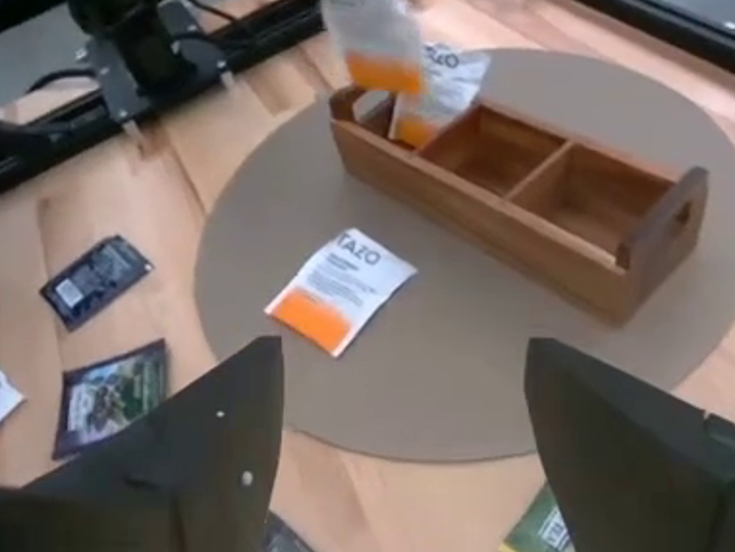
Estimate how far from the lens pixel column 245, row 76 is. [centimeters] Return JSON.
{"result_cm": 62.9}
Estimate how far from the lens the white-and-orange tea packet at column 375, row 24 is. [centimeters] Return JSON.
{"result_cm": 32.1}
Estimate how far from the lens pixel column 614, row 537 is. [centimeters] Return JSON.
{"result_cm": 8.1}
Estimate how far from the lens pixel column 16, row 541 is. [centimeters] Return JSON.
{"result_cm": 3.5}
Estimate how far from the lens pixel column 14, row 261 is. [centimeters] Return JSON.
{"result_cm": 52.5}
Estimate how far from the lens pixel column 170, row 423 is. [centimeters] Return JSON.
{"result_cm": 7.2}
